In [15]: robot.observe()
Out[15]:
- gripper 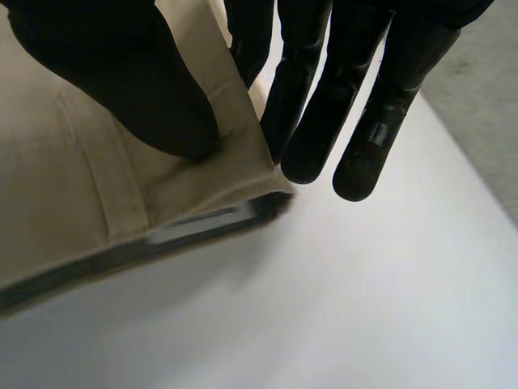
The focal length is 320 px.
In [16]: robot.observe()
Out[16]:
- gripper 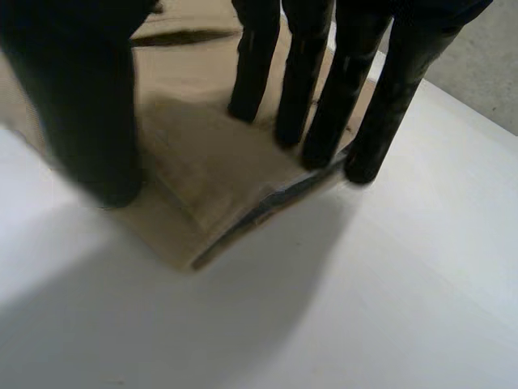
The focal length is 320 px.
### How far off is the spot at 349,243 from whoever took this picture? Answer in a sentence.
The distance between the lens and the spot at 349,243 is 157 mm.

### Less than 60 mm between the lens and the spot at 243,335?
No.

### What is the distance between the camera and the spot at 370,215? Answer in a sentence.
Looking through the camera, the spot at 370,215 is about 181 mm away.

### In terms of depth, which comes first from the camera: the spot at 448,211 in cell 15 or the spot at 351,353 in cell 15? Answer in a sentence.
The spot at 448,211 in cell 15 and the spot at 351,353 in cell 15 differ in depth, and the closer of them is the spot at 351,353 in cell 15.

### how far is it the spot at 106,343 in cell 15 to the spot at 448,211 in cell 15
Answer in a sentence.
Taking depth into account, the spot at 106,343 in cell 15 and the spot at 448,211 in cell 15 are 415 mm apart.

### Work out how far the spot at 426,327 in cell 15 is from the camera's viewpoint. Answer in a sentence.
The spot at 426,327 in cell 15 is at a depth of 278 mm.

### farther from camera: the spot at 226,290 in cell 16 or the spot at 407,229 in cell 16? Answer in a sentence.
Depth comparison of the spot at 226,290 in cell 16 and the spot at 407,229 in cell 16: the farther is the spot at 407,229 in cell 16.

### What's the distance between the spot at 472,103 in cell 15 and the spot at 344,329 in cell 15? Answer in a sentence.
The Euclidean distance from the spot at 472,103 in cell 15 to the spot at 344,329 in cell 15 measures 507 mm.

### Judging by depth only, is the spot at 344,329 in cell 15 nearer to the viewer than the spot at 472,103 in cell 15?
Yes.

